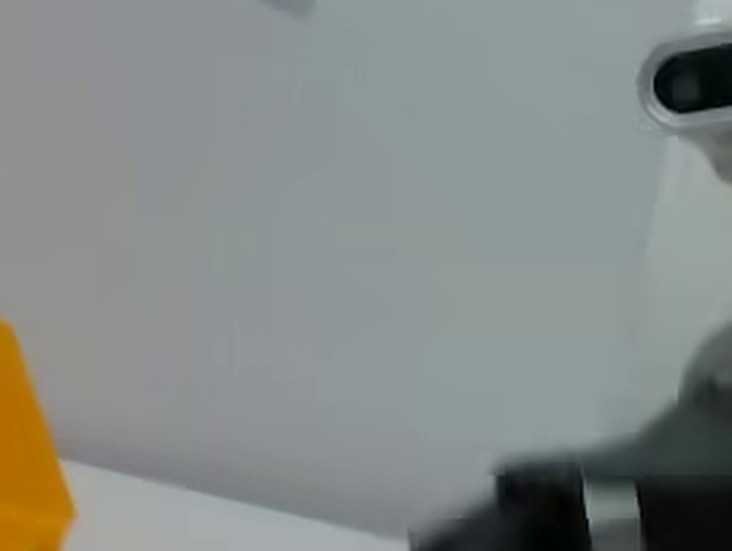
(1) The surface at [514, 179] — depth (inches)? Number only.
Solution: 32.2
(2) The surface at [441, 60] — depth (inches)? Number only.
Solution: 32.2
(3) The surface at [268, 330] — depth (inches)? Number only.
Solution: 33.1
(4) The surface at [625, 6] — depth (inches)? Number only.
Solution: 31.7
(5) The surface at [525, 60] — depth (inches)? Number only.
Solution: 32.0
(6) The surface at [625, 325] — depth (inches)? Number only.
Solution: 32.2
